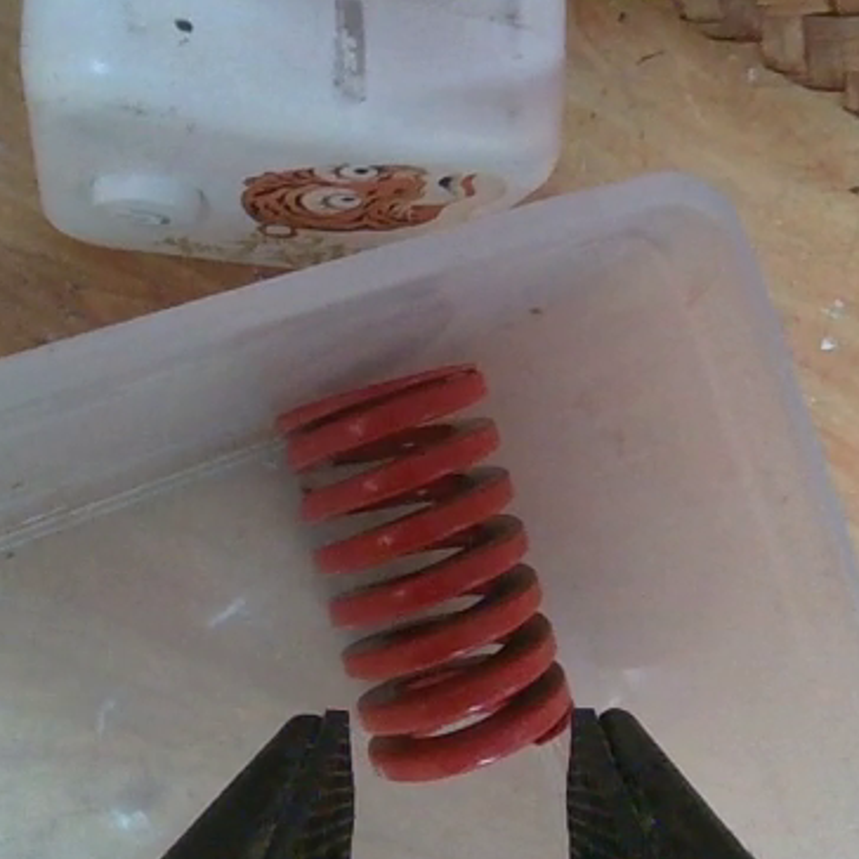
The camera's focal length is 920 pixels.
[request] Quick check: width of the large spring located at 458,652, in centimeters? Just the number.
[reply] 2.6
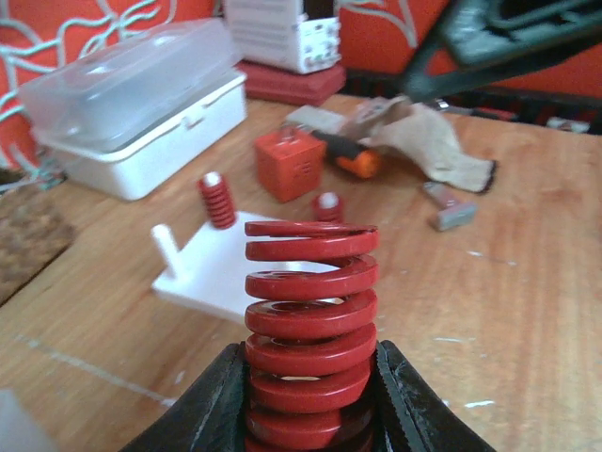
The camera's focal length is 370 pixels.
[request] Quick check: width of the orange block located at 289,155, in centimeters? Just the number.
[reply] 8.0
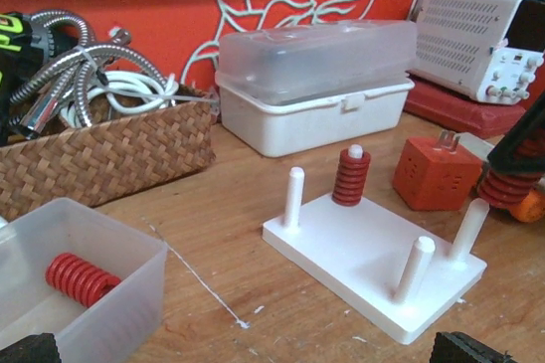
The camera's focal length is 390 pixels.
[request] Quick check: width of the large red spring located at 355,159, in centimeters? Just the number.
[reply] 2.7
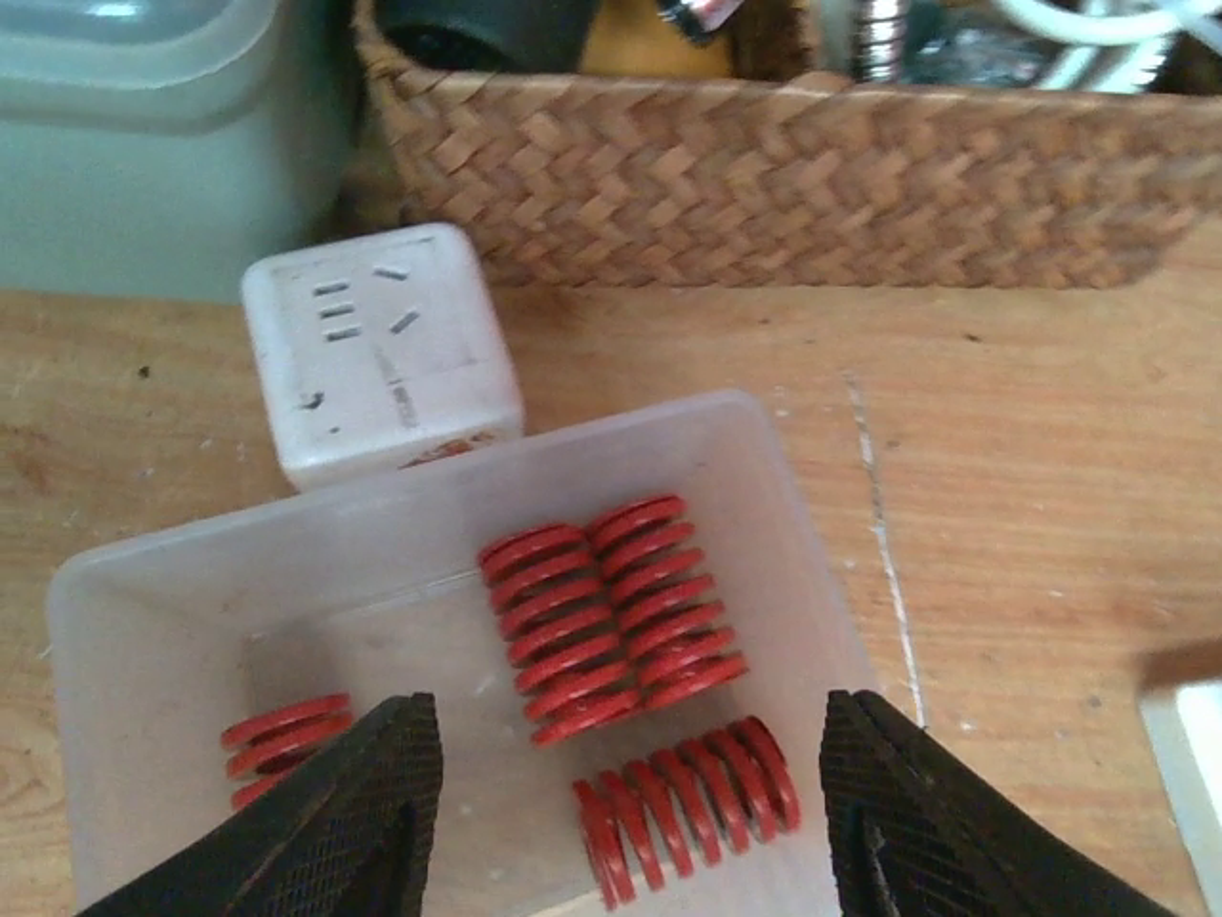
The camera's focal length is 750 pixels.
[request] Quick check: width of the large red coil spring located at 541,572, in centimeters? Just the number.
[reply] 2.7
